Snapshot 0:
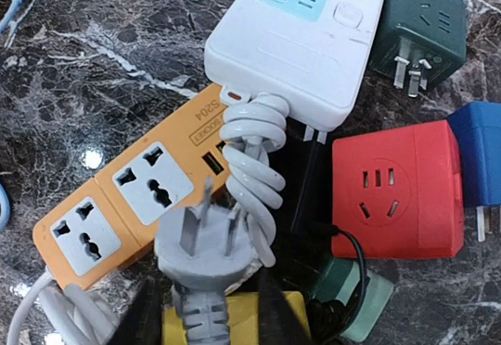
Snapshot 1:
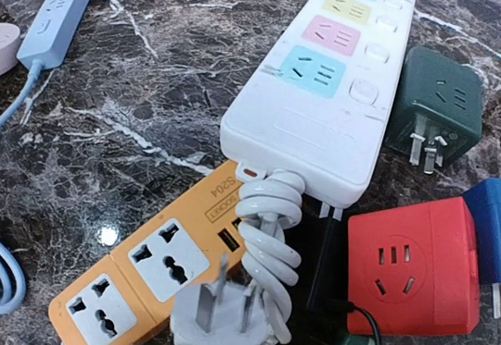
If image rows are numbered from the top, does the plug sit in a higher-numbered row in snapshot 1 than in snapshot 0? Yes.
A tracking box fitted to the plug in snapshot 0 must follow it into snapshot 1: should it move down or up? Down.
